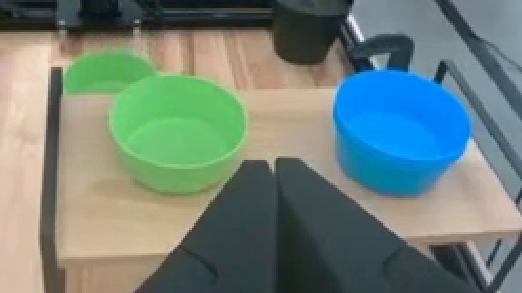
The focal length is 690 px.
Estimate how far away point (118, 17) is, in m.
0.995
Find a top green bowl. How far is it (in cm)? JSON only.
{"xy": [104, 70], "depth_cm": 89.5}
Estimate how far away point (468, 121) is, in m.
0.587
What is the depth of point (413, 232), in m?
0.565
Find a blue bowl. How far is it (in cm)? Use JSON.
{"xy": [398, 116], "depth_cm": 63.1}
